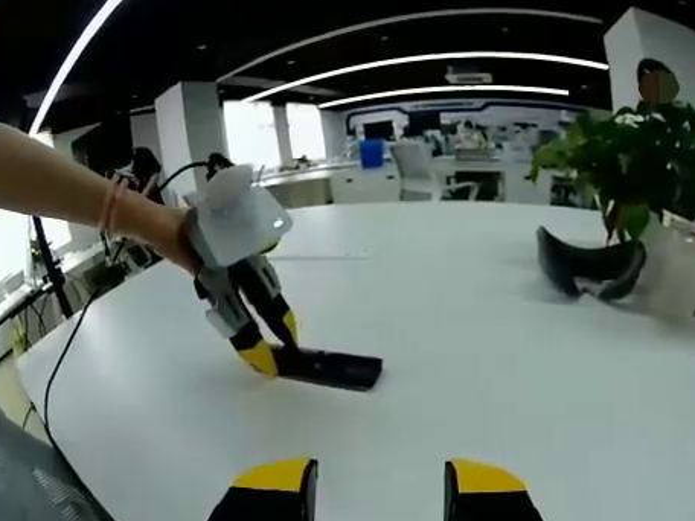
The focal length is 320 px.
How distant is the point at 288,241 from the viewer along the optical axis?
83.2 cm

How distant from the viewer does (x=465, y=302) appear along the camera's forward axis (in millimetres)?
408

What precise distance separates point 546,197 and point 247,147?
419.2cm

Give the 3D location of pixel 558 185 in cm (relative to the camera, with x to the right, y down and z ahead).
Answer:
(172.2, -69.4, 221.2)

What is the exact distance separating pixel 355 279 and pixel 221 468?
14.55 inches

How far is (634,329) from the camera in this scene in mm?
275

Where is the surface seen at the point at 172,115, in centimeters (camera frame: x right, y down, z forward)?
(-215.4, -185.3, 325.5)

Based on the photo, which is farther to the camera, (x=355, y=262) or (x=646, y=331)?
(x=355, y=262)

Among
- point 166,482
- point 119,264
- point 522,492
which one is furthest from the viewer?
point 119,264

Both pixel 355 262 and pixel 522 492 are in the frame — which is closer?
pixel 522 492

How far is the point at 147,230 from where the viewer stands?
0.246 m

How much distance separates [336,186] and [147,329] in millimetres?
2586

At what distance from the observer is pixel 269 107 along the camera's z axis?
497.2cm

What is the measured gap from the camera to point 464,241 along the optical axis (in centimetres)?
64.6

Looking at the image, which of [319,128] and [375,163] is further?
[319,128]

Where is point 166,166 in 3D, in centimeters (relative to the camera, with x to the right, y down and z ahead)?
(-230.7, -126.2, 353.5)

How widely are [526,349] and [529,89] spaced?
5596mm

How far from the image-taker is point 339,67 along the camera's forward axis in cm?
419.9

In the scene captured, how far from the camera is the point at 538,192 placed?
7.310 feet

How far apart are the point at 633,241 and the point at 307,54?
4393mm

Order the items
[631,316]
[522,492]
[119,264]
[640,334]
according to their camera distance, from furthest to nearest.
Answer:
[119,264], [631,316], [640,334], [522,492]

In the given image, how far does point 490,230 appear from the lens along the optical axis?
27.35 inches

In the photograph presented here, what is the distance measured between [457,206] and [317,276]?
610 mm
